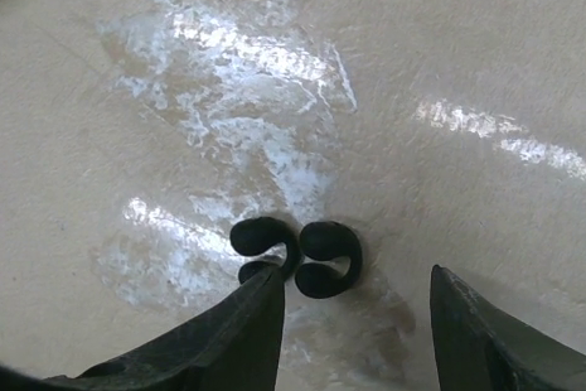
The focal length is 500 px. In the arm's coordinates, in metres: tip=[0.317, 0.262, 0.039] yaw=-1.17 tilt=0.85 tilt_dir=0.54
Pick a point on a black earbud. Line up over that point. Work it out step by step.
Black earbud: pixel (327, 241)
Spot straight below the gripper: (368, 266)
Gap right in the picture ~ -0.014 m
Gap up in the picture ~ 0.009 m
Picture right, in the arm's axes = (cos(yaw), sin(yaw)) = (cos(-1.17), sin(-1.17)) = (0.390, -0.921)
Picture up, in the arm's axes = (-sin(yaw), cos(yaw)) = (0.921, 0.390)
Move = gap right * picture right + gap up * picture up = -0.014 * (0.390, -0.921) + 0.009 * (0.921, 0.390) = (0.003, 0.016) m
Target = tip + move = (0.317, 0.262) + (0.003, 0.016) = (0.320, 0.278) m
Distance to move = sqrt(0.003**2 + 0.016**2) = 0.016 m
Lined up already (within 0.02 m)? 0.016 < 0.02, so yes
